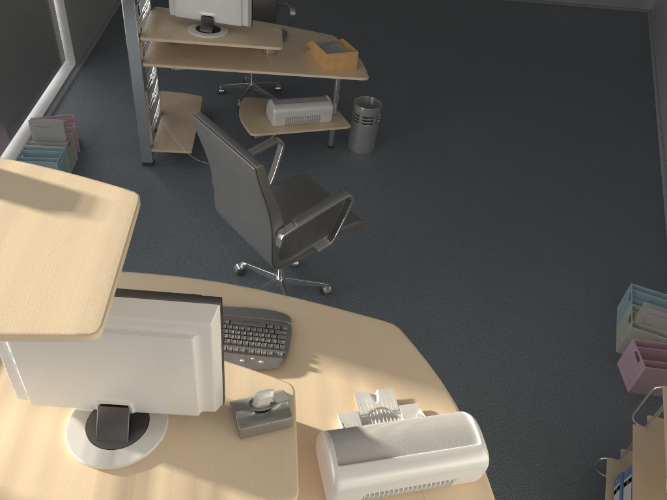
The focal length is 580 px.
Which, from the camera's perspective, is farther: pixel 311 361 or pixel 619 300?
pixel 619 300

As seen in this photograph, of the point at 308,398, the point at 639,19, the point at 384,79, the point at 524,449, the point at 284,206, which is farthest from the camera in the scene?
the point at 639,19

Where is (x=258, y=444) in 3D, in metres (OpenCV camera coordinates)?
(-0.19, 0.50, 1.47)

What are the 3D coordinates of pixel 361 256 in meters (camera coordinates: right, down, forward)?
(0.17, 0.04, 3.45)

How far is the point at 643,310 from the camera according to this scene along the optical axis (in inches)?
115

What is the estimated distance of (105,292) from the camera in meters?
1.02

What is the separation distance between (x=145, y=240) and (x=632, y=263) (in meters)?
3.02

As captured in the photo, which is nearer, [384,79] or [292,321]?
[292,321]

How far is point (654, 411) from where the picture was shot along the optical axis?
2797mm

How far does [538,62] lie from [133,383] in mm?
6005

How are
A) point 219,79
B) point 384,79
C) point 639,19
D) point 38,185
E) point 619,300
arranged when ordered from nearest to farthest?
point 38,185, point 619,300, point 219,79, point 384,79, point 639,19

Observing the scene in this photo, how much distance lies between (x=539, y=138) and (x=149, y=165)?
3.15 m

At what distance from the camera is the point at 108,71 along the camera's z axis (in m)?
4.99

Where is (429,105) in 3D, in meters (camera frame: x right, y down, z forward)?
(0.85, -1.29, 5.14)

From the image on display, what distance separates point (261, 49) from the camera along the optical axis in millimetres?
3830

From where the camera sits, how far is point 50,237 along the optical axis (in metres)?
1.12

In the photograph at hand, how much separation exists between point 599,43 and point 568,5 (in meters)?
1.43

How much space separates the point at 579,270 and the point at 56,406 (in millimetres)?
3082

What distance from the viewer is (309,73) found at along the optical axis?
362cm

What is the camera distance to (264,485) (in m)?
1.39

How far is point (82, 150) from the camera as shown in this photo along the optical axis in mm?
4010

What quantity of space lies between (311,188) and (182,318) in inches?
71.0

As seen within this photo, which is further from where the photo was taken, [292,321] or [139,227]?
[139,227]
